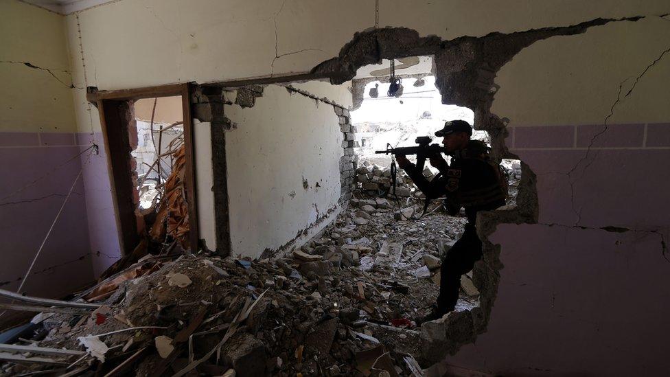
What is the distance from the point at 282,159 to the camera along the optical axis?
3.64 m

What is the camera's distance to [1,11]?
270 cm

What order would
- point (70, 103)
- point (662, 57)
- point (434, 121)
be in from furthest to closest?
point (434, 121) → point (70, 103) → point (662, 57)

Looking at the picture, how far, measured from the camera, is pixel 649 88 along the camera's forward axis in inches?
54.3

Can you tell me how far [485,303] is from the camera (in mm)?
1730

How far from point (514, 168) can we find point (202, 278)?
6.48 m

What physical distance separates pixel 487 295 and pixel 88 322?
99.8 inches

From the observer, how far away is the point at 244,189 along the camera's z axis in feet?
9.46

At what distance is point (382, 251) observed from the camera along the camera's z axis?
4227 mm

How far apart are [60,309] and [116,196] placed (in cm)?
119

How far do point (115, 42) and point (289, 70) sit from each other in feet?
6.17

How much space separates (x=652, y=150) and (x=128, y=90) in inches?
143

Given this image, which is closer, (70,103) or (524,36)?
(524,36)

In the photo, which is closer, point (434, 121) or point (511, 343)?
point (511, 343)

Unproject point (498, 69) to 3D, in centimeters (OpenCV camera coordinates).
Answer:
(85, -62, 157)

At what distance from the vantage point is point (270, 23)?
6.70 feet

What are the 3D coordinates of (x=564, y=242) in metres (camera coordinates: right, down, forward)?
(1.19, 0.28, 1.56)

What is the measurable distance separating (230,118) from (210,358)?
1852 mm

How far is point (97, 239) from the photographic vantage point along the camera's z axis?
3.41 metres

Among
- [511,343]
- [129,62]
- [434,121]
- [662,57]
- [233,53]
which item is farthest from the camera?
[434,121]

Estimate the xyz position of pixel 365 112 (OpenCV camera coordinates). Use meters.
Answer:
(1.20, -2.99, 11.80)

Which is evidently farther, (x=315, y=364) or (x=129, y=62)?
(x=129, y=62)

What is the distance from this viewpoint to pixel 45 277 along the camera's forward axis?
3.16 meters
